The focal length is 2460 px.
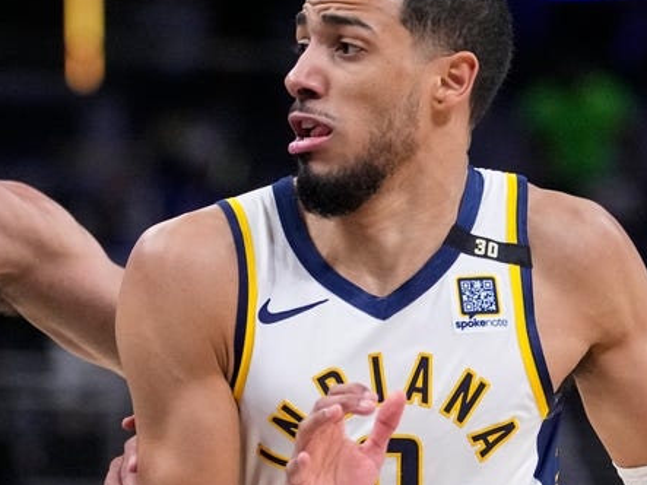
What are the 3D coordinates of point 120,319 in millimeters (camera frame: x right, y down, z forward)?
(-433, 163, 5246)

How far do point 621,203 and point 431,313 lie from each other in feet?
54.9

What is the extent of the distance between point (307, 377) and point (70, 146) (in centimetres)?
1836

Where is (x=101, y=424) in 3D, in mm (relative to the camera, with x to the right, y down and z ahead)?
(-1680, 1378, 18580)

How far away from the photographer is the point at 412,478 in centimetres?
522

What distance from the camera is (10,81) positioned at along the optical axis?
23935 millimetres

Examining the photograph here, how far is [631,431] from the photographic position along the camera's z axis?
5595mm

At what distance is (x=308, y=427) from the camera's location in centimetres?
463

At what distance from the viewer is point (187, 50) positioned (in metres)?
24.5

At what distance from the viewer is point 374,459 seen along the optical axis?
4.69 m

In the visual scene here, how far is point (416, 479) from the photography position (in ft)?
17.1

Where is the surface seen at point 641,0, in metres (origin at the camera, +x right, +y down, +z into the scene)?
(3.37, -2.56, 26.53)

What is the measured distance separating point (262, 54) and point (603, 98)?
13.2ft

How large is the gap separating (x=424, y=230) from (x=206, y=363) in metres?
0.59

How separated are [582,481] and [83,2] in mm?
8841

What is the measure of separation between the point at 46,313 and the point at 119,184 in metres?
14.7

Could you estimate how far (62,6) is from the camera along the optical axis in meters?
25.3

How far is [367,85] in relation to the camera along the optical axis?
528 centimetres
